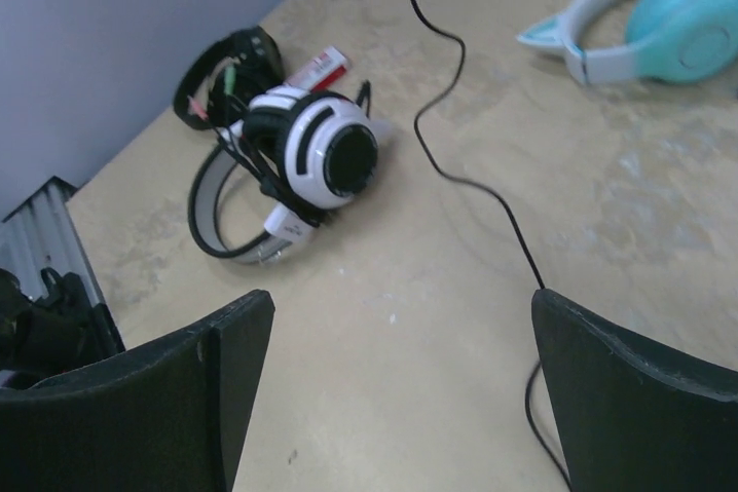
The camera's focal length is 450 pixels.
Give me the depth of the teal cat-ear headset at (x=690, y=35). 32.8 cm
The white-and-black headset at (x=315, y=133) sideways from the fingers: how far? Left: 7.4 cm
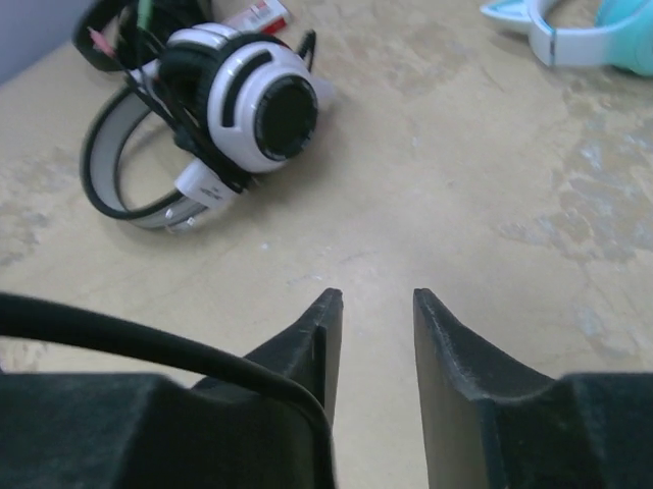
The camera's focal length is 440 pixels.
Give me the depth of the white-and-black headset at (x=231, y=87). 30.3 cm
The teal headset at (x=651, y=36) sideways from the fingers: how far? Right: 19.4 cm
